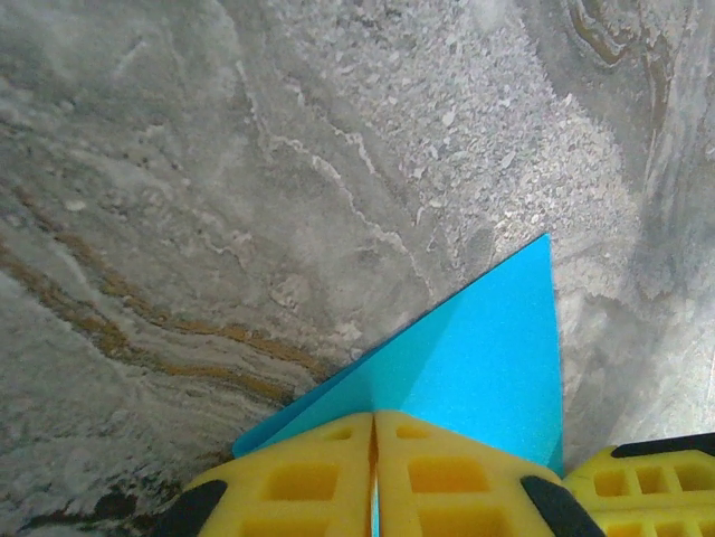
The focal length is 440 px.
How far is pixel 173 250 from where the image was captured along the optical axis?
0.063 m

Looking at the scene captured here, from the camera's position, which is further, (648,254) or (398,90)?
(648,254)

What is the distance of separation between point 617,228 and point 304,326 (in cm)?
12.2

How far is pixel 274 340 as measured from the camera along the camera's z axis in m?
0.076

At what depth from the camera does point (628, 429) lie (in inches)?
7.57

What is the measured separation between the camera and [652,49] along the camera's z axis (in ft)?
0.460

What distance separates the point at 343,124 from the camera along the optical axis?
76 mm

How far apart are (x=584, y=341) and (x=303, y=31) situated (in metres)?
0.133

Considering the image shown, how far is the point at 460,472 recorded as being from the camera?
0.233ft

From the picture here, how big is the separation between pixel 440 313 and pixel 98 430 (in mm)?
69

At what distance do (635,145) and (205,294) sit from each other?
0.146 meters

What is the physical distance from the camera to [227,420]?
0.073m

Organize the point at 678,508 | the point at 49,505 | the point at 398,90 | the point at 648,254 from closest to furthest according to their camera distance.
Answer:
the point at 49,505 < the point at 398,90 < the point at 678,508 < the point at 648,254

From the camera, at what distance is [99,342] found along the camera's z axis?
0.195 ft

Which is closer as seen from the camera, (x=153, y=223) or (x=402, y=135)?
(x=153, y=223)

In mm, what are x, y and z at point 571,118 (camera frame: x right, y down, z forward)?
(57, -41, 119)

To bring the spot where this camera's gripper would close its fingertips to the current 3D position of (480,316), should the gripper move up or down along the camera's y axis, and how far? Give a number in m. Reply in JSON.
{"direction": "up", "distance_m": 0.023}

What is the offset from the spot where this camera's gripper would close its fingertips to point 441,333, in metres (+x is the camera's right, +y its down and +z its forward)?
(0.017, -0.020, 0.009)

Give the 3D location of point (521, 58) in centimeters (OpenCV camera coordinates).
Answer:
(3.7, -4.9, 10.2)

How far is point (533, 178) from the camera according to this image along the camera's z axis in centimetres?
11.3

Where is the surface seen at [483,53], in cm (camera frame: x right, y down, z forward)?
(2.6, -4.7, 9.4)

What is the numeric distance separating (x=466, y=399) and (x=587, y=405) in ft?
0.248

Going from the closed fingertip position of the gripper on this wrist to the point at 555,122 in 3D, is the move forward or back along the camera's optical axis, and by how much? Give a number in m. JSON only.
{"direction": "forward", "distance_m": 0.022}

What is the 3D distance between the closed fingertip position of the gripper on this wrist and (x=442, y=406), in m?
0.023

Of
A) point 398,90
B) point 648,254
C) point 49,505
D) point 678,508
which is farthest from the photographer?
point 648,254

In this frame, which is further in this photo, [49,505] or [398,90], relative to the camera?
[398,90]

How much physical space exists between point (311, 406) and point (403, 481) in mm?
25
